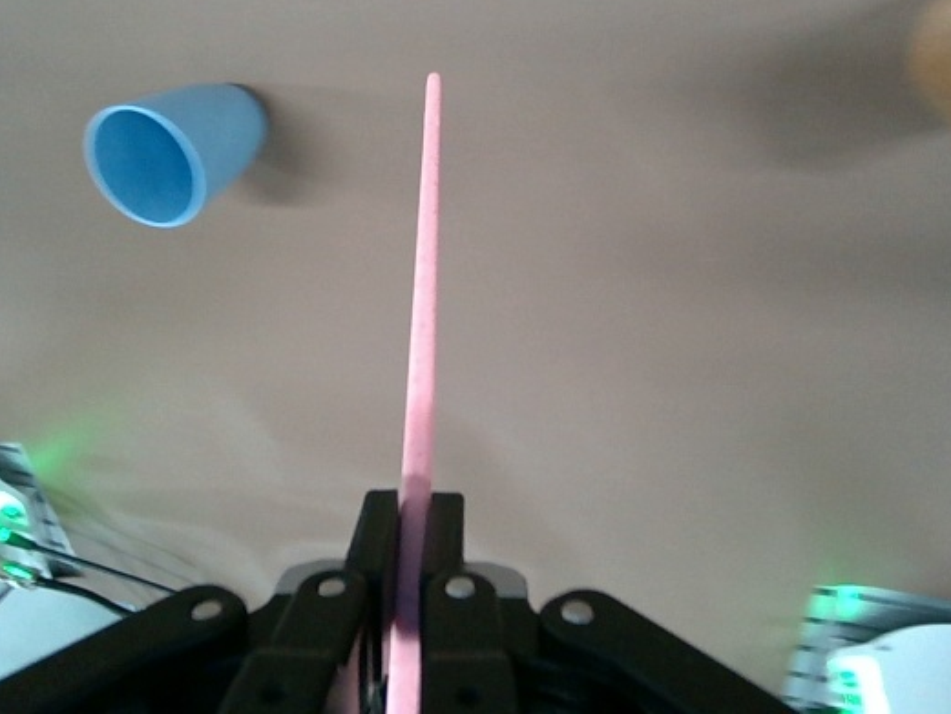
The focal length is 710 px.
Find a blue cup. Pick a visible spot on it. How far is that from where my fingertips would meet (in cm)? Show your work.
Where the fingertips would meet: at (417, 535), depth ≈ 16.4 cm
Blue cup: at (161, 152), depth ≈ 48.9 cm
Ahead = object depth - fingertip depth = 48.9 - 16.4 = 32.5 cm
Right of the fingertips ≈ -20.0 cm
Down from the fingertips ≈ -14.7 cm
Total distance = sqrt(ahead^2 + right^2 + down^2) = sqrt(32.5^2 + (-20.0)^2 + (-14.7)^2) = 40.9 cm
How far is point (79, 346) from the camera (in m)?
0.69
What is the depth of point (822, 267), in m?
0.46
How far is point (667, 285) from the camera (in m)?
0.50
